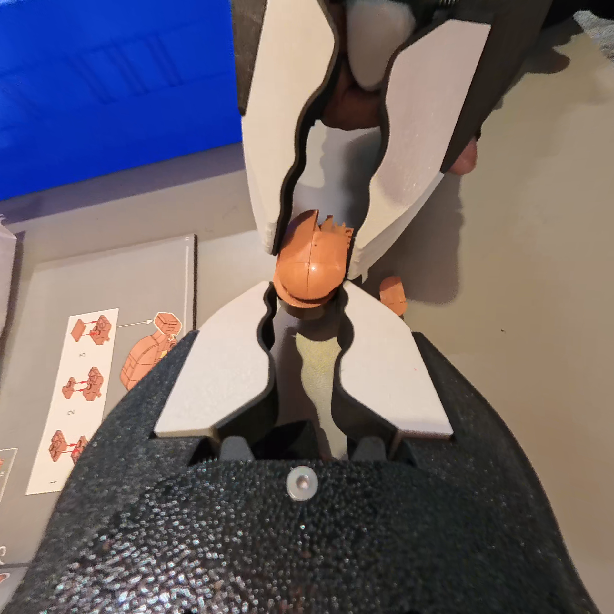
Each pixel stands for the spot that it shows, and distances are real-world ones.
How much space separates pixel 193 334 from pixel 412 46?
12.0 centimetres

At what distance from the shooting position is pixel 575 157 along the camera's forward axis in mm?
174

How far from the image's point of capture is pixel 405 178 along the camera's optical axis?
99mm

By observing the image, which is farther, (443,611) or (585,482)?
(585,482)

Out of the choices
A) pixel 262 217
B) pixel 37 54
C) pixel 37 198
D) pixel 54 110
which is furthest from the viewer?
pixel 37 198

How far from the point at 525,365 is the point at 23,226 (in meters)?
0.373

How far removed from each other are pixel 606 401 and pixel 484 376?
0.178ft

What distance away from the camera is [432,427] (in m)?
0.063

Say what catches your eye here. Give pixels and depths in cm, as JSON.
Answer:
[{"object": "orange brick-built model", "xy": [312, 264], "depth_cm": 11.7}, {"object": "open instruction booklet", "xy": [97, 365], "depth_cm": 16.4}, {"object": "blue bin", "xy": [114, 80], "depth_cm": 15.8}]

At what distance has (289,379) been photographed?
149 mm

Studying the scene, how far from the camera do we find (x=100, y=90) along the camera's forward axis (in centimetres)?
16.2

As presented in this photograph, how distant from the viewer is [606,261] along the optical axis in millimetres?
149

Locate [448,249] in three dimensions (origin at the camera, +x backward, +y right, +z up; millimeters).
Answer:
(-164, 89, 36)

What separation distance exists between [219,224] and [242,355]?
0.466 ft

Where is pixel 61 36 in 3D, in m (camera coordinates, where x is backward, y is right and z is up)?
(-0.135, -0.128, 0.141)

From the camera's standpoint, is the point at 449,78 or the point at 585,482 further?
the point at 585,482

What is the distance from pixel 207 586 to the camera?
38 millimetres

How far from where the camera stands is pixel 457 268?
0.522ft
